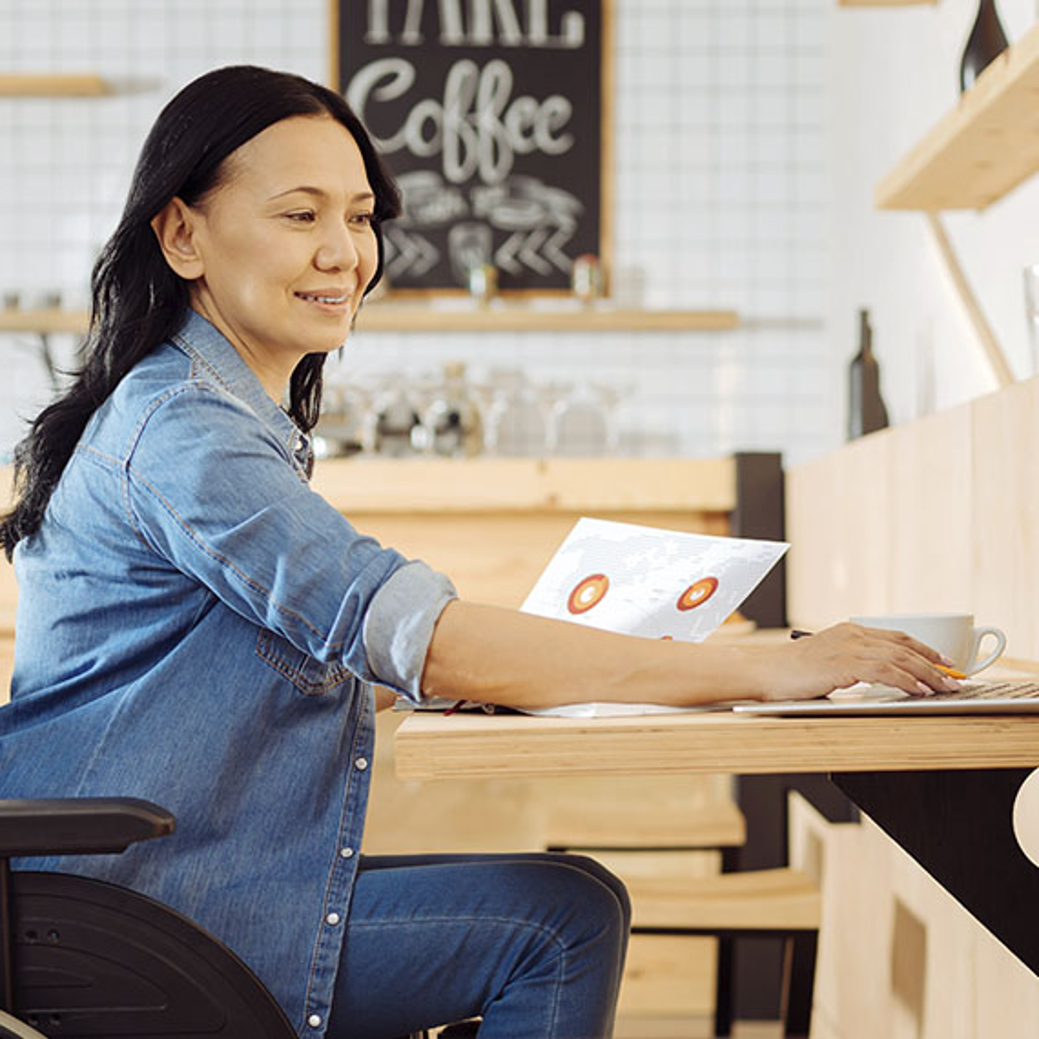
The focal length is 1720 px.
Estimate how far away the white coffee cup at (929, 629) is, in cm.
128.6
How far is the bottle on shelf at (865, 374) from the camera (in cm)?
301.6
